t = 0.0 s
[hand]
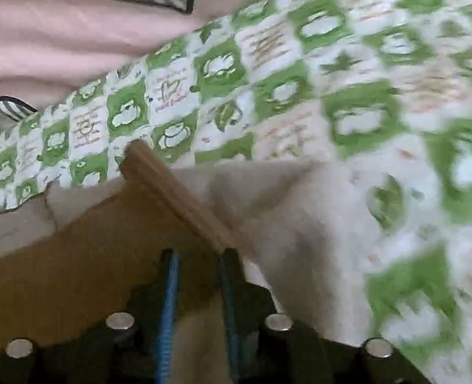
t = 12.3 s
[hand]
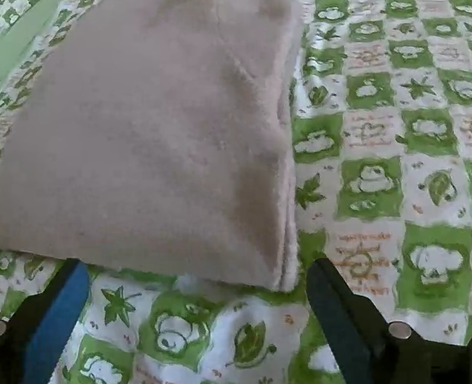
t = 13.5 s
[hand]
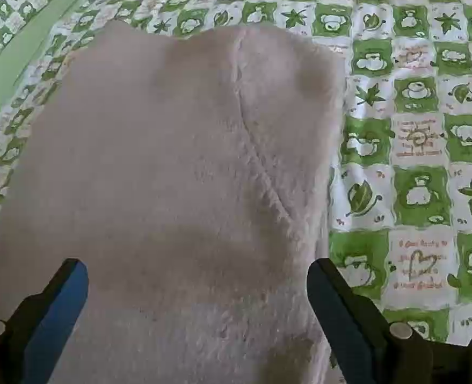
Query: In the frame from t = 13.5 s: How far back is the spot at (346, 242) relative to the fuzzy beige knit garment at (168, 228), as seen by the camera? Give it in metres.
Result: 0.034
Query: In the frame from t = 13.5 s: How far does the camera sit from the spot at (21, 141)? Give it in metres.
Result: 0.331
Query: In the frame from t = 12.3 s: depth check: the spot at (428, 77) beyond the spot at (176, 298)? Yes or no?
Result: yes
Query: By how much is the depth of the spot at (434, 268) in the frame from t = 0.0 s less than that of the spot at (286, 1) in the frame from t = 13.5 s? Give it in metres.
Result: 0.198
